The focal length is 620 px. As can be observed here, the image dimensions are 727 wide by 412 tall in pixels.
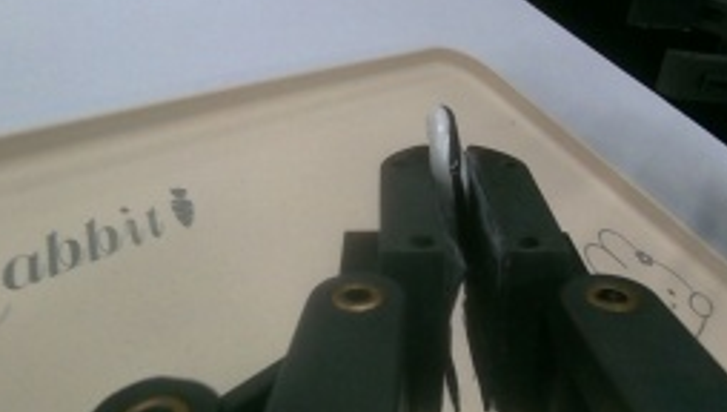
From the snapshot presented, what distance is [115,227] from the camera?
0.227 meters

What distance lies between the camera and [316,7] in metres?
0.411

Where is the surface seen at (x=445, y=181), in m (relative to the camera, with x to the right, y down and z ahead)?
(0.014, -0.004, 0.103)

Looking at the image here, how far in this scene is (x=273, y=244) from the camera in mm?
251

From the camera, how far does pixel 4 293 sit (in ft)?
0.641

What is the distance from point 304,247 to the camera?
0.256 metres

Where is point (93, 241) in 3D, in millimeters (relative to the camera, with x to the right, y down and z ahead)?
(-93, 12, 220)

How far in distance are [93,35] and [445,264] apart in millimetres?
275

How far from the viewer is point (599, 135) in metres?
0.446

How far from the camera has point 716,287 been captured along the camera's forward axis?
35.6cm

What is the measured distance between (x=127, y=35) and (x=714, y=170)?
1.444 ft

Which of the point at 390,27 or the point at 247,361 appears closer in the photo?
the point at 247,361

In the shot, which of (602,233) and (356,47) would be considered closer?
(602,233)

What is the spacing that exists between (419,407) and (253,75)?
27.1 centimetres

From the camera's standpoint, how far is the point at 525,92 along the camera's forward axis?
411mm

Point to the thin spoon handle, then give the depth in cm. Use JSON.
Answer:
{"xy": [445, 153], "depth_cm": 10.9}

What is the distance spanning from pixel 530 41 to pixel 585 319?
0.494 meters

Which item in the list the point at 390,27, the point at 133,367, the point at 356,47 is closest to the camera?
the point at 133,367

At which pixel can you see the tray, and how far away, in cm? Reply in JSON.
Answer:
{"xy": [141, 287], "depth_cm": 21.5}
